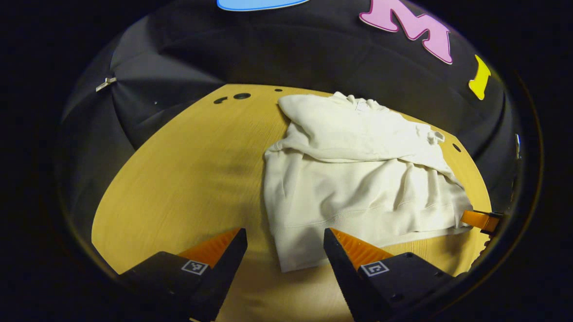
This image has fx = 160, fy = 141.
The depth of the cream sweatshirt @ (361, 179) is 21.3 cm.
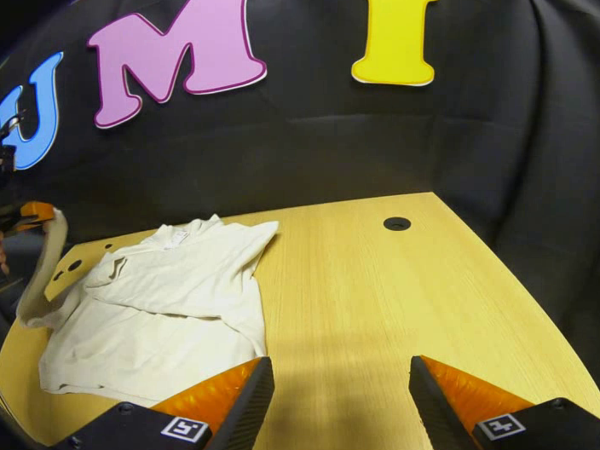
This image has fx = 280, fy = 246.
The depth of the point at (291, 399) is 22.2 cm.
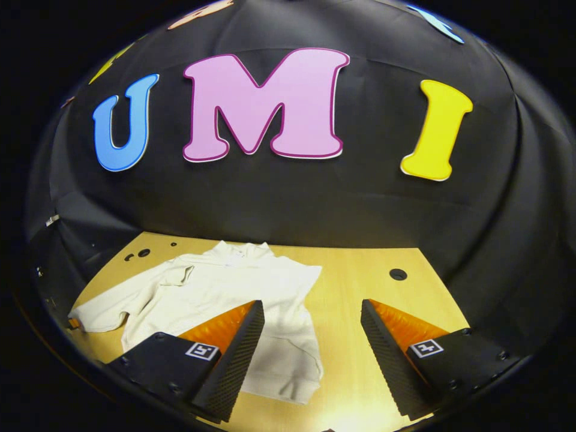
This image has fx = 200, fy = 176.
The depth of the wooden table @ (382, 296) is 38.8 cm.
